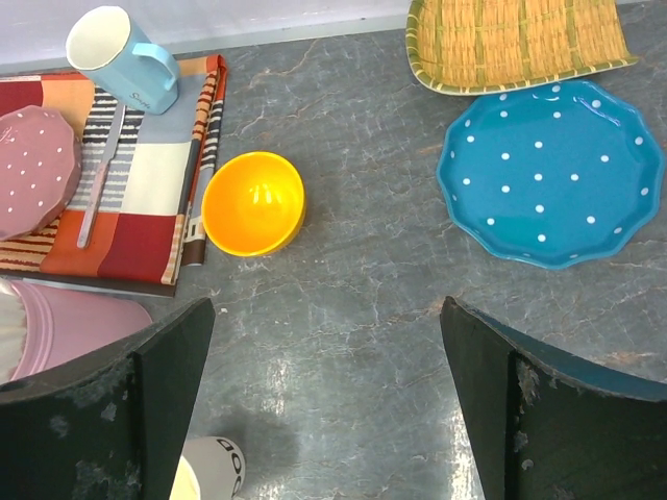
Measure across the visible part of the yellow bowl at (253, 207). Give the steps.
Real size ≈ 10.9 cm
Edge pixels: (253, 152), (253, 255)
Apparent size = 255 − 152 = 103 px
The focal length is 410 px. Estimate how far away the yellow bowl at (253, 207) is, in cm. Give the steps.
Depth = focal length × real size ÷ apparent size = 410 × 10.9 ÷ 103 = 43.4 cm
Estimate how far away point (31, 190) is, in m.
0.550
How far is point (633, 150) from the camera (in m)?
0.382
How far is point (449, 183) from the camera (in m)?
0.414
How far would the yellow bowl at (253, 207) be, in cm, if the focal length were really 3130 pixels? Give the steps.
Depth = focal length × real size ÷ apparent size = 3130 × 10.9 ÷ 103 = 331.2 cm
